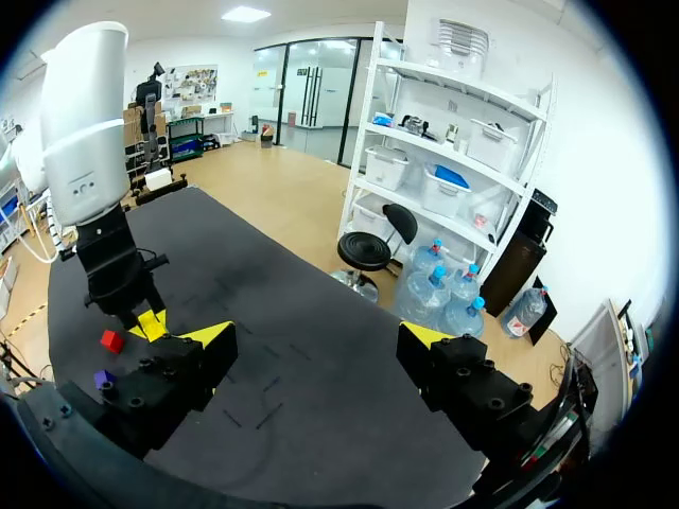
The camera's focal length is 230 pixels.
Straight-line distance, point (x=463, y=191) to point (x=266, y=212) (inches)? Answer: 66.9 in
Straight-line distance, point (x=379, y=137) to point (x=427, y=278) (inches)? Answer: 101.8 in
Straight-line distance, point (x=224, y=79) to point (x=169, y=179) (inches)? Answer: 102.5 in
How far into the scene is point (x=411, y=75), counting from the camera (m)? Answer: 1.161 m
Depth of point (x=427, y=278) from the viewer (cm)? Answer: 106.7 cm
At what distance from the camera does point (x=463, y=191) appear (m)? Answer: 1.083 m
